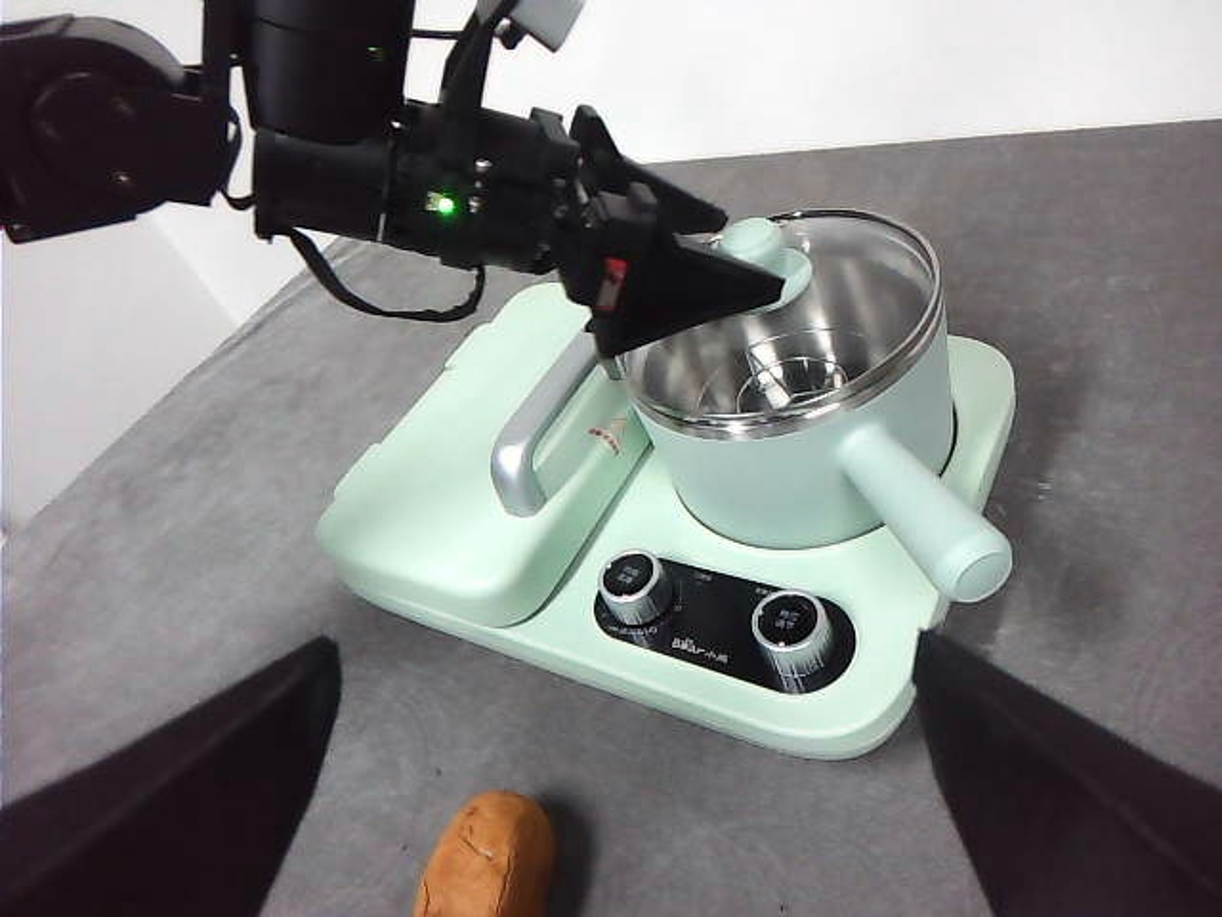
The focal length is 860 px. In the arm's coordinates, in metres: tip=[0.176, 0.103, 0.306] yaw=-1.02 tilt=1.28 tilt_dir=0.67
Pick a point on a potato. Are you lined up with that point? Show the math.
Potato: at (487, 862)
Where the gripper would land, going straight down: below the image
Gap right in the image: about -0.154 m
Gap up in the image: about 0.101 m
Image right, in the arm's axes = (cos(yaw), sin(yaw)) = (cos(-1.02), sin(-1.02)) = (0.523, -0.852)
Image up, in the arm's axes = (-sin(yaw), cos(yaw)) = (0.852, 0.523)
Move = gap right * image right + gap up * image up = -0.154 * (0.523, -0.852) + 0.101 * (0.852, 0.523) = (0.006, 0.184) m
Goal = tip + move = (0.176, 0.103) + (0.006, 0.184) = (0.182, 0.287) m
Distance to move = sqrt(0.006^2 + 0.184^2) = 0.184 m
Lined up (within 0.02 m)? 0.184 >= 0.02, so no
